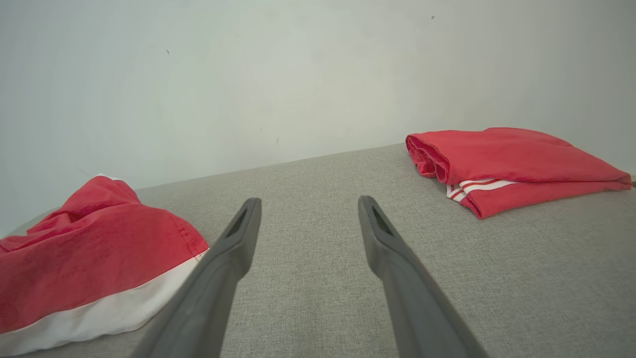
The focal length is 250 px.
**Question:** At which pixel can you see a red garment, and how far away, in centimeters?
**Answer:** x=90, y=258, 20 cm

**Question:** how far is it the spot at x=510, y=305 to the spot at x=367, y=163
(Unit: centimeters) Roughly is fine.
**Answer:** 24 cm.

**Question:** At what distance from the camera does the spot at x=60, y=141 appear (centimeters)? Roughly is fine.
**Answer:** 61 cm.

